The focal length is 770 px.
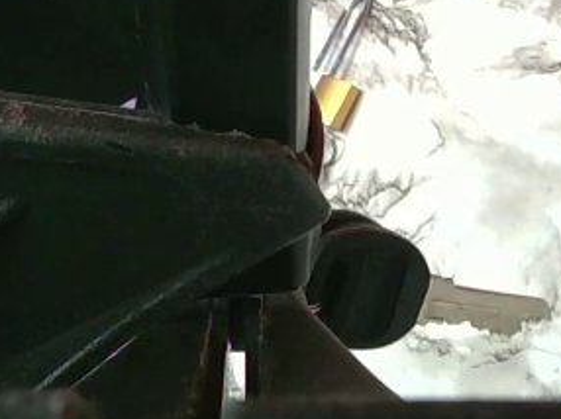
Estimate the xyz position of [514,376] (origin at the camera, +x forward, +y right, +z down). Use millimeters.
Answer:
(290, 87, 62)

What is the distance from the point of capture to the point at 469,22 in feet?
1.189

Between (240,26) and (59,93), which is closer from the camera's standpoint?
(240,26)

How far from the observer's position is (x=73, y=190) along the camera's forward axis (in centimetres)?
8.8

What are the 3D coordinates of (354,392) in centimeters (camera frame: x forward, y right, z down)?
(8.1, 0.8, 1.9)

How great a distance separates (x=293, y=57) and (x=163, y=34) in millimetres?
16

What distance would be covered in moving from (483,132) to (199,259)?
10.32 inches

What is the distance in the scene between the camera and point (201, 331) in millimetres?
100

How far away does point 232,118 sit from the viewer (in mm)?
94

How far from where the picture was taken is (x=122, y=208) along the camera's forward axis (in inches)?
3.57

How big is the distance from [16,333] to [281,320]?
0.034 meters

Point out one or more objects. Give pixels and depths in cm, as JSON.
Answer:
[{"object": "key", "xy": [379, 279], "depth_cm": 16.4}]

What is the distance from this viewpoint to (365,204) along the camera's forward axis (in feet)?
1.284

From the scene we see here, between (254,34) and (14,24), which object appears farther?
(14,24)

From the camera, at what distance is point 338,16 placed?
1.512 ft

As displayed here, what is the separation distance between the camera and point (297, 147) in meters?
0.097
